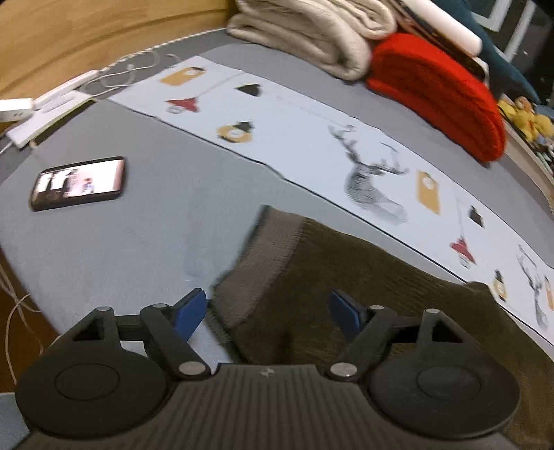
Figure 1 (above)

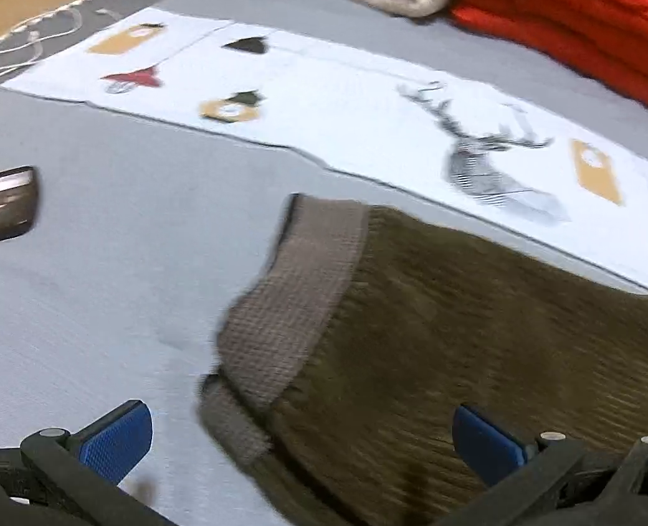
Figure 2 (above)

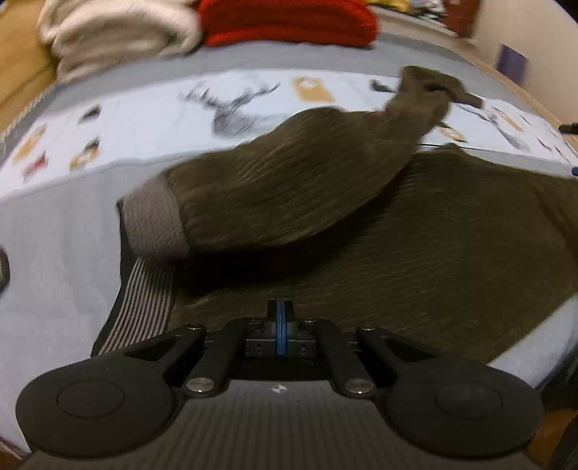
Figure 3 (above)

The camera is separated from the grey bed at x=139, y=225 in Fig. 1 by 289 millimetres.
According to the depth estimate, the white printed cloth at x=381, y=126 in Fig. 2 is 439 millimetres from the camera.
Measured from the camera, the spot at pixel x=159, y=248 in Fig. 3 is 158 millimetres away.
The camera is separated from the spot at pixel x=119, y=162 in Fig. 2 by 350 millimetres.
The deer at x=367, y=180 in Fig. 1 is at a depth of 431 millimetres.
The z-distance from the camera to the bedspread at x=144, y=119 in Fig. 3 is 360 millimetres.
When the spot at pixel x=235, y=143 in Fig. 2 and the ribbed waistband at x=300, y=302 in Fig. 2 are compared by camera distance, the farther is the spot at pixel x=235, y=143 in Fig. 2.
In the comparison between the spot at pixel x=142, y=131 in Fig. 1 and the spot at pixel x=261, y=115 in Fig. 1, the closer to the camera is the spot at pixel x=142, y=131 in Fig. 1.
